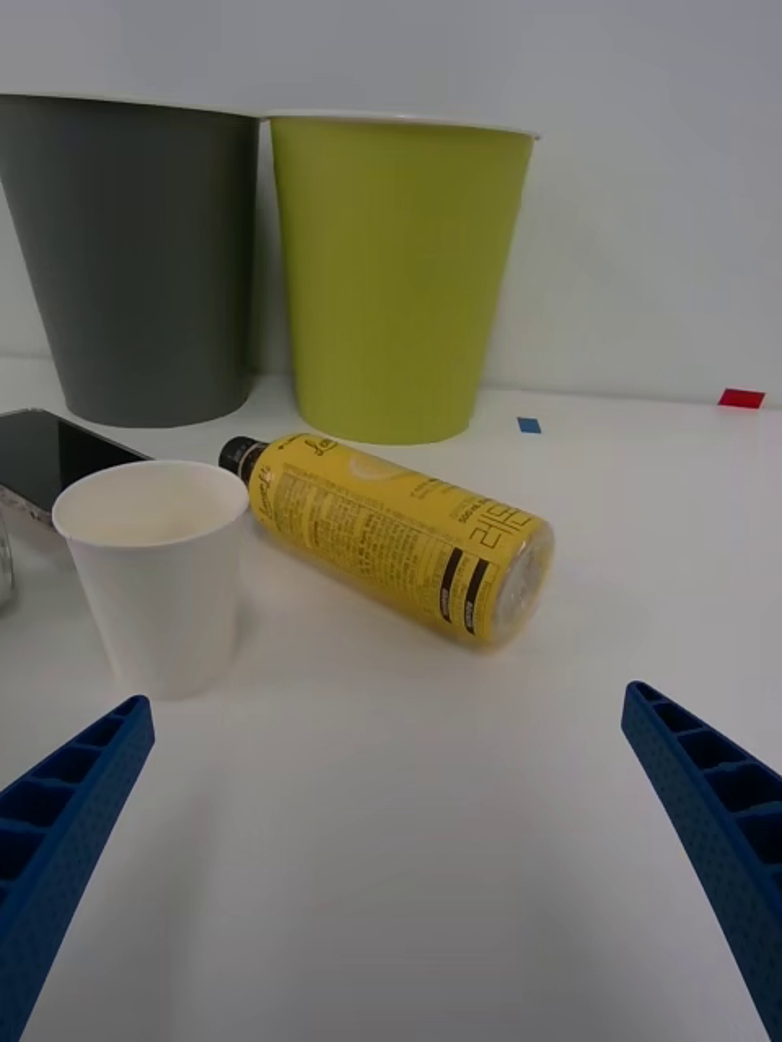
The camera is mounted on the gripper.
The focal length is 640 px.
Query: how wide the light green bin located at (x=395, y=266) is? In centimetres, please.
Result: Approx. 16.4 cm
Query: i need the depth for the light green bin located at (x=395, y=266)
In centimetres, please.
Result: Approx. 44.5 cm
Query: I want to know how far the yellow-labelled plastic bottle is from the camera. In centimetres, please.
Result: Approx. 28.9 cm
